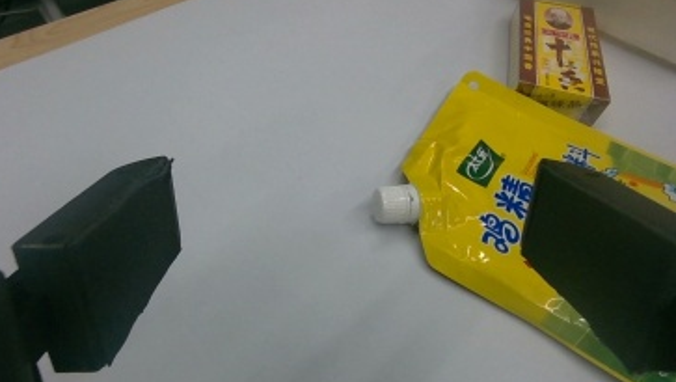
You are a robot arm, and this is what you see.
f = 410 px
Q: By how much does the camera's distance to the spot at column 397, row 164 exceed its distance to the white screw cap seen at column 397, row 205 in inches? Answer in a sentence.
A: In this image, the spot at column 397, row 164 is behind the white screw cap seen at column 397, row 205 by roughly 1.6 in.
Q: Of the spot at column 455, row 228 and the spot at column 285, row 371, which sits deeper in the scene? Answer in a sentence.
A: In this photo, of the spot at column 455, row 228 and the spot at column 285, row 371, the more distant one is the spot at column 455, row 228.
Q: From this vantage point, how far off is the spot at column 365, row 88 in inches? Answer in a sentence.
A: The camera is separated from the spot at column 365, row 88 by 11.7 in.
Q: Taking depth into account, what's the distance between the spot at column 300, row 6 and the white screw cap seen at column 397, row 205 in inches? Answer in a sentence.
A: Measured point to point, the spot at column 300, row 6 and the white screw cap seen at column 397, row 205 are 9.2 in apart.
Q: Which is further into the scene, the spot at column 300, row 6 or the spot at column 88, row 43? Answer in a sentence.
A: In terms of distance to the camera, between the spot at column 300, row 6 and the spot at column 88, row 43 the larger belongs to the spot at column 300, row 6.
